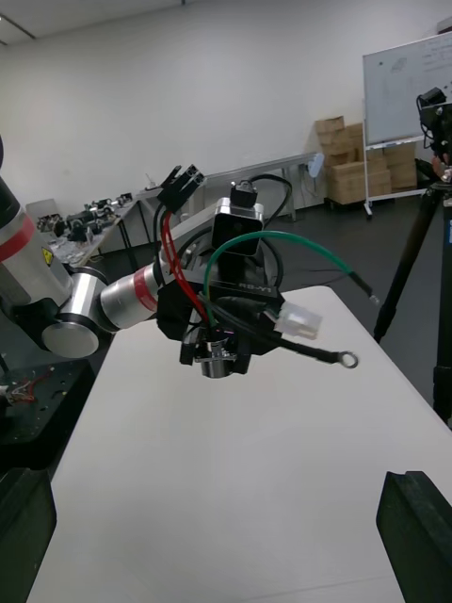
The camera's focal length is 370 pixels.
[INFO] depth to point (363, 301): 2.64 meters.
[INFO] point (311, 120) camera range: 4.61 meters.
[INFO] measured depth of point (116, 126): 4.51 meters.
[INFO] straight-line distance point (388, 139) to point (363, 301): 2.50 meters.
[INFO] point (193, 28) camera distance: 4.17 meters.
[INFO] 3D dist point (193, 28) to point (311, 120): 1.72 meters.
